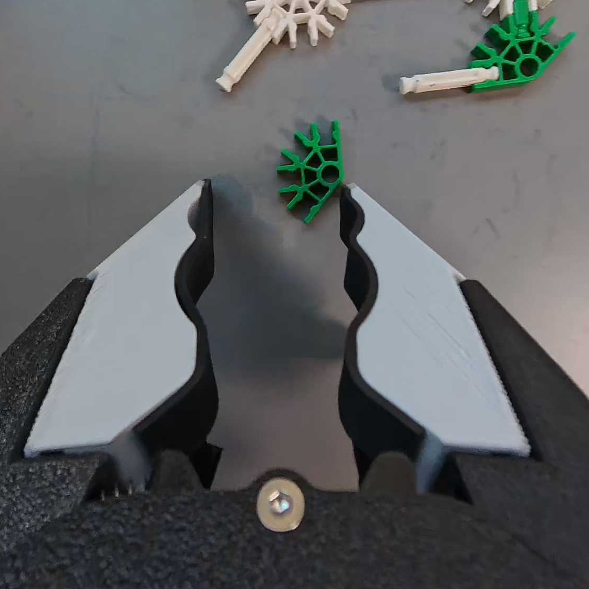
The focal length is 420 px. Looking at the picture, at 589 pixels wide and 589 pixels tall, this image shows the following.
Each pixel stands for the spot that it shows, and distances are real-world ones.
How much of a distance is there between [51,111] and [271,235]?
9.4cm

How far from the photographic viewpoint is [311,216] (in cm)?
14.9

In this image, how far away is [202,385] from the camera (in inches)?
2.92

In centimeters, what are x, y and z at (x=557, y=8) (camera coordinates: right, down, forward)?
(9.4, -10.3, 14.0)

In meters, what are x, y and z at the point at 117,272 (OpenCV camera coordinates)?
(-0.040, -0.006, 0.094)

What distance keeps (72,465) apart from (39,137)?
134mm

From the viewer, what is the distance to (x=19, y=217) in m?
0.152

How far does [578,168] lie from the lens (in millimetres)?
151

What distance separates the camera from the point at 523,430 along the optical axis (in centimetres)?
7.0

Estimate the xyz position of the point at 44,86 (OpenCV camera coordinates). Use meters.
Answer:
(-0.093, -0.078, 0.144)

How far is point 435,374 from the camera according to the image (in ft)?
0.251

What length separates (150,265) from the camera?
9.7 cm

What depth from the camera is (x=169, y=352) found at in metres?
0.078

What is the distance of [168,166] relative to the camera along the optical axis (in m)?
0.149
